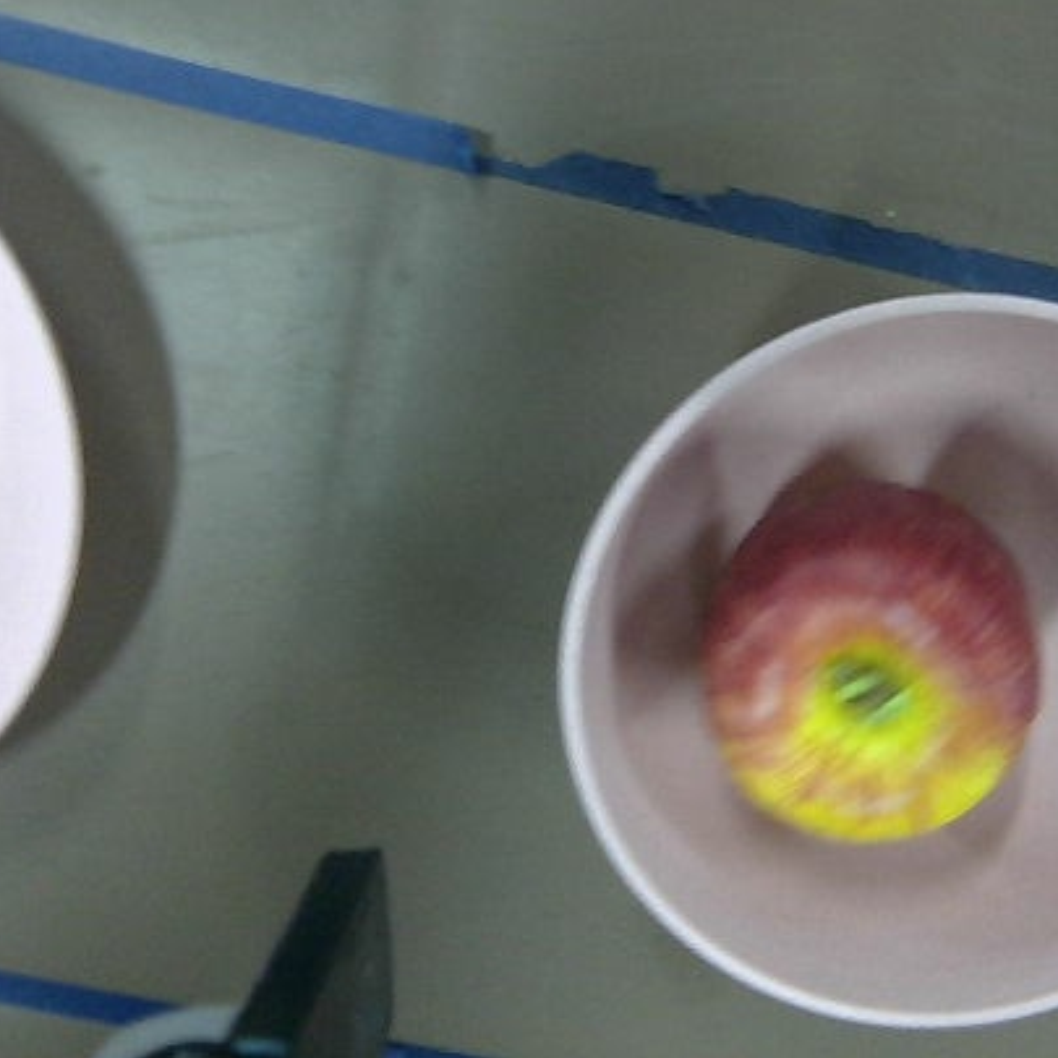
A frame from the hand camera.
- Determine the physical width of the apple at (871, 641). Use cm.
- 6.9 cm
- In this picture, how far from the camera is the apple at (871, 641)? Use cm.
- 24.4 cm
